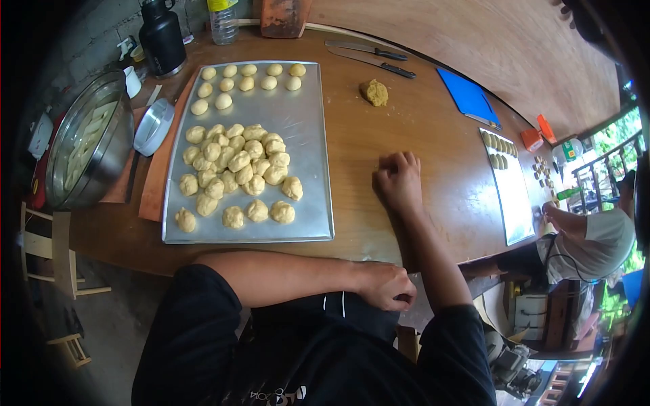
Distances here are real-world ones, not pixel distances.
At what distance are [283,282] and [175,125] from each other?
40.7cm

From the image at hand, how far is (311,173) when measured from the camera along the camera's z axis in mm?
388

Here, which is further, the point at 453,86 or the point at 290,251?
the point at 453,86

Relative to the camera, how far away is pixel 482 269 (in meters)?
1.006

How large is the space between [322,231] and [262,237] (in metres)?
0.106

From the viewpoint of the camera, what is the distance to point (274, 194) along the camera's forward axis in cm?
36.1

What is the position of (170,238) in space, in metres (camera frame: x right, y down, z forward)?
(-0.295, 0.062, 0.286)

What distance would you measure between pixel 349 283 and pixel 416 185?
230 mm

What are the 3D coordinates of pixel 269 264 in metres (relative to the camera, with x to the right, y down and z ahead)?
(-0.096, 0.089, 0.289)

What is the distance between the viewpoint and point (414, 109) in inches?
21.61

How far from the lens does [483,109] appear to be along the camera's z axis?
2.276 feet

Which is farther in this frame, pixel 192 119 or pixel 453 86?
pixel 453 86

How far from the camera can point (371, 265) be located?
1.165 ft

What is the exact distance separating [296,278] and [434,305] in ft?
0.909

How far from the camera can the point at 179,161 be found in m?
0.324

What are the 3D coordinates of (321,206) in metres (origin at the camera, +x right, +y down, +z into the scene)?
(-0.024, 0.005, 0.375)

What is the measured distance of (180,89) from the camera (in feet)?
1.234

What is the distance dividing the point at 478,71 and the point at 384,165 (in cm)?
78.9

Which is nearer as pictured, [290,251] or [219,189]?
[219,189]

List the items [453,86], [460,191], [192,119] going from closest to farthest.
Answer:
[192,119] → [460,191] → [453,86]

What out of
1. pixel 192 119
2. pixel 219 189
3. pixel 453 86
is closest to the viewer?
pixel 219 189

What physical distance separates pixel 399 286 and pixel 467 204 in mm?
362

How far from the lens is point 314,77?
454 mm
